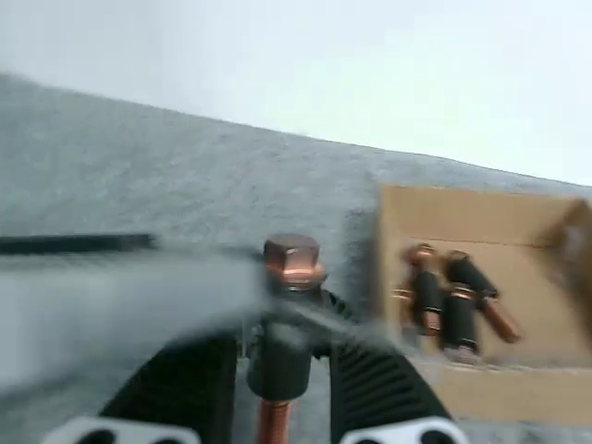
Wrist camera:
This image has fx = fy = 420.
Check whether the distance from the camera to pixel (389, 59) is below 20 centimeters.
No.

Please compare pixel (503, 322) and the copper bolt at (293, 260) and say which is nearer to the camera.
copper bolt at (293, 260)

Identify the one closer to the camera: the black sleeve at (277, 356) or pixel (402, 124).
black sleeve at (277, 356)

Give the depth of pixel (292, 252) relative to the camera. Measure in centimeters. Number only.
11.1

Between pixel (475, 317) and pixel (172, 134), which is nearer the lens?
pixel (475, 317)

How far is it from the copper bolt at (293, 260) over to the black sleeve at (277, 356) in centimeters? Number only.
2.7

distance from camera to pixel (22, 156) in centimeters? Number only.
47.0

Judging from the image, how far is pixel (389, 59) from pixel (172, 134) in centimeters? Number only.
28.1

